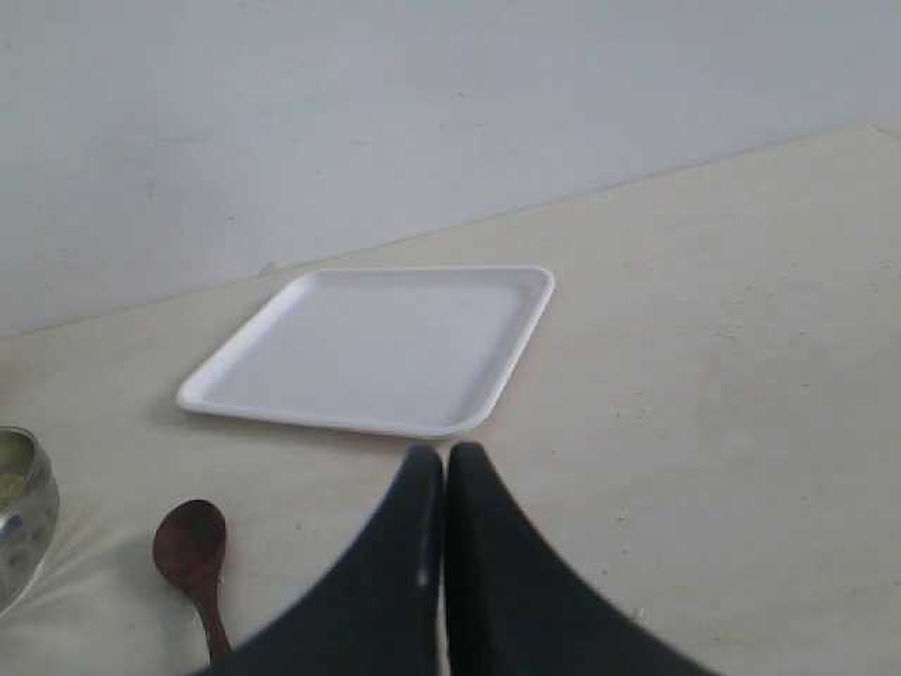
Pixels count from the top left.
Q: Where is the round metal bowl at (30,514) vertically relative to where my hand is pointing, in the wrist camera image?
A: 17.5 centimeters down
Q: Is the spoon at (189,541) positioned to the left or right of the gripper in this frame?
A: Left
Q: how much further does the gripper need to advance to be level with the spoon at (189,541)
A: About 22.0 centimeters
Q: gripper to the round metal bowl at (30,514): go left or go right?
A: Left
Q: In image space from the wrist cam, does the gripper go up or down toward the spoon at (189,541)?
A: Down
